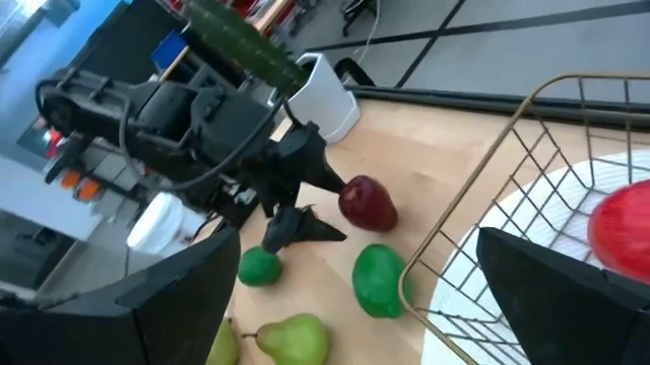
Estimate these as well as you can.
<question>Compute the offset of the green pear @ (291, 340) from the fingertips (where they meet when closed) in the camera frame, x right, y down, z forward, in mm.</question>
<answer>[-51, 167, 280]</answer>
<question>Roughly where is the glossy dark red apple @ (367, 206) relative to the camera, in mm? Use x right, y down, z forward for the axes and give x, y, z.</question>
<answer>[52, 28, 416]</answer>
